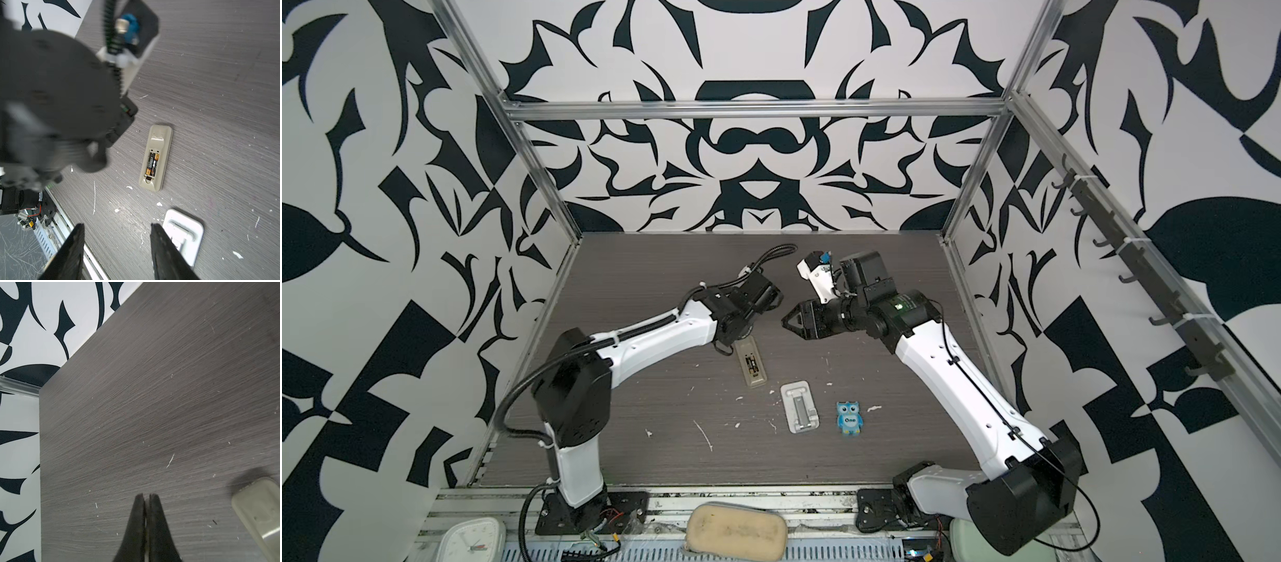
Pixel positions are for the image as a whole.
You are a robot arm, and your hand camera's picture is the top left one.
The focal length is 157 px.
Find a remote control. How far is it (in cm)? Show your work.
Position in the image: (159, 135)
Endpoints: (149, 190), (162, 125)
Apparent size = √((162 − 149)² + (190 − 125)²) = 66 px
Actual size ≈ 13.3 cm
Distance from the camera = focal length × actual size / apparent size = 157 × 13.3 / 66 = 31.6 cm
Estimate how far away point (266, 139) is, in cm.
25.8
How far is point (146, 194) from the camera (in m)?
0.35
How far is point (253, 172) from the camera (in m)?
0.26
